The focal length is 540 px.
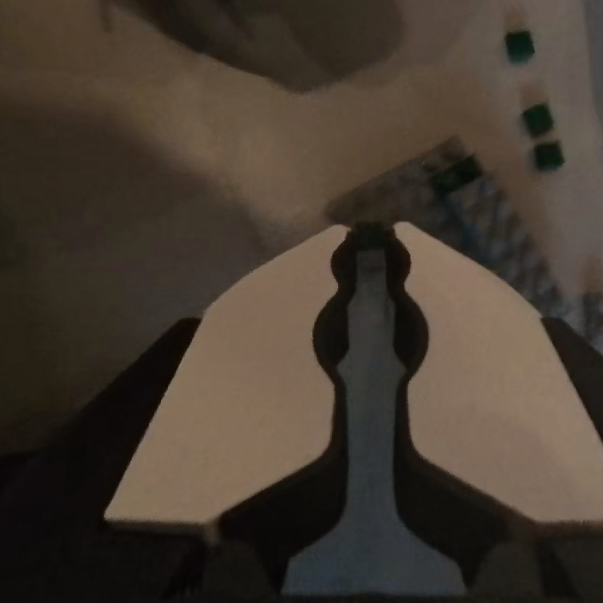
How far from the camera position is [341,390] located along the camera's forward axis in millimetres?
82

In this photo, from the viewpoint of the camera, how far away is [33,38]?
168mm

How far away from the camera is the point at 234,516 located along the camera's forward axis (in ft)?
0.222

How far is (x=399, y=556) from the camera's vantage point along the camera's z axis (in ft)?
0.533

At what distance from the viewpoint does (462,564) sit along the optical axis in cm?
7.4

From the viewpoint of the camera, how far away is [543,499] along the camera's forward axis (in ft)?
0.210

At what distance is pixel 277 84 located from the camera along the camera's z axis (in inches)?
6.54
